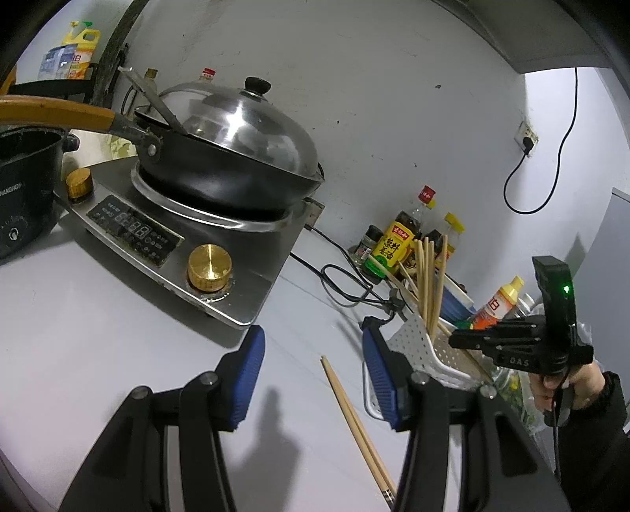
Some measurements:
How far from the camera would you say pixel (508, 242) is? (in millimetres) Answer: It's 606mm away.
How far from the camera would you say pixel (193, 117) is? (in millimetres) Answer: It's 202mm away.
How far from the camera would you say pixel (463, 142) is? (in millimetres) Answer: It's 499mm away.
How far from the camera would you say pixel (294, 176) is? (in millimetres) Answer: It's 260mm away.
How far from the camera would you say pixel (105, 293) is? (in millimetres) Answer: It's 195mm away.
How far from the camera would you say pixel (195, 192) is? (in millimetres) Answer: It's 241mm away.
